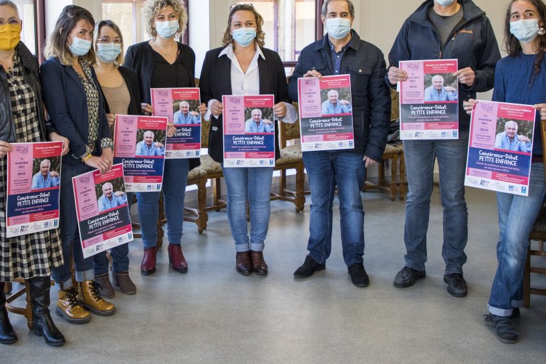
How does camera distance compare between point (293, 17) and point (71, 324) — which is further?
point (293, 17)

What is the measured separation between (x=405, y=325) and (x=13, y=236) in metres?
1.89

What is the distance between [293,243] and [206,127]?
3.80 ft

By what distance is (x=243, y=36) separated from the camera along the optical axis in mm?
3802

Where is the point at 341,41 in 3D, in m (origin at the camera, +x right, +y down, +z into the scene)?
(0.37, -0.77, 3.82)

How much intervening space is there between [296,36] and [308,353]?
13.4 ft

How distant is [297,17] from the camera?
659 cm

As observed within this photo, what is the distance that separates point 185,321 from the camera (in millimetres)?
3537

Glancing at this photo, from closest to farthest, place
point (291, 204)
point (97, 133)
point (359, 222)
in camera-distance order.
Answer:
1. point (97, 133)
2. point (359, 222)
3. point (291, 204)

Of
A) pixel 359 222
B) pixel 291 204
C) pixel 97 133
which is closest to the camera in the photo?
pixel 97 133

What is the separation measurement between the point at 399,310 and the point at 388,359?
58 centimetres

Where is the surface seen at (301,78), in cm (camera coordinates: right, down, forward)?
(15, -56, 376)

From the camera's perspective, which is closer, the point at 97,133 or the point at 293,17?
the point at 97,133

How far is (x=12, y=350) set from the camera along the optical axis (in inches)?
125

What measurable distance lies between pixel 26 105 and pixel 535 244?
369 cm

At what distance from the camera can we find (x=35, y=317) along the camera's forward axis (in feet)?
10.8

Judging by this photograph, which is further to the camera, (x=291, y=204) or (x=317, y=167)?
(x=291, y=204)

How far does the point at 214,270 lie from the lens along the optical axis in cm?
431

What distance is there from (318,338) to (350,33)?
165 cm

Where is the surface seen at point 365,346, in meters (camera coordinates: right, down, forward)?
(0.42, 0.75, 3.27)

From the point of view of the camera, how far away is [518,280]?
331 centimetres

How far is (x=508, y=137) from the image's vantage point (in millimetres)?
3210

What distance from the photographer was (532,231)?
11.5 feet
